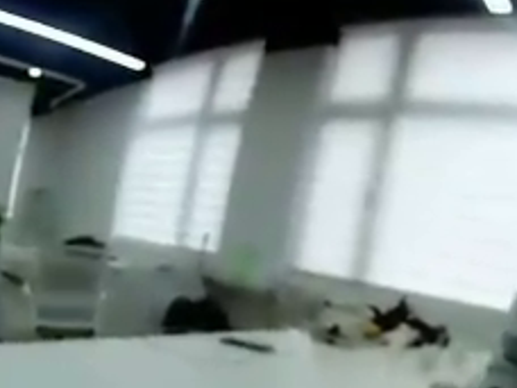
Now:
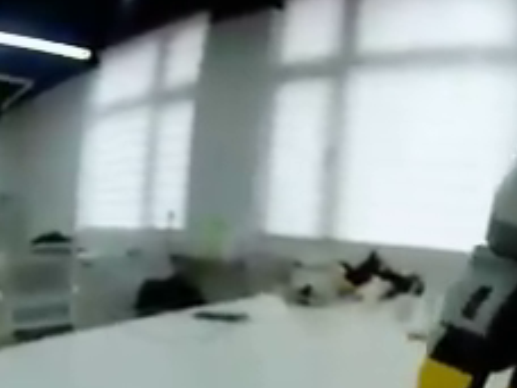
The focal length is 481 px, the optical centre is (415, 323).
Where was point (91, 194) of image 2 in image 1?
[130, 204]
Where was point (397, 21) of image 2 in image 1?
[449, 72]
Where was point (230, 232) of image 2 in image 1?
[263, 262]
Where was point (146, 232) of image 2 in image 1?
[179, 250]
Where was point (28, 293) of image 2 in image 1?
[55, 292]
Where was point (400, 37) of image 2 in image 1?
[450, 88]
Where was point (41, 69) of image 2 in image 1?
[94, 73]
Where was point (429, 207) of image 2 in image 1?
[462, 260]
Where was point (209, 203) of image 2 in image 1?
[245, 230]
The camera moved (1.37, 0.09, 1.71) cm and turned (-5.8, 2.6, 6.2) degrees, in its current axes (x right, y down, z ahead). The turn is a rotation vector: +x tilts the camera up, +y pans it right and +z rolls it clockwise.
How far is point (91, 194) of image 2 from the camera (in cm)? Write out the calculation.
Same point in image 1: (130, 204)
Lens distortion: too large to triangulate
Depth by eye ≈ 319.1 cm
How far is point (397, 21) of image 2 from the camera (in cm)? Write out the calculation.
Same point in image 1: (449, 72)
Lens distortion: too large to triangulate
Depth by eye ≈ 226.4 cm
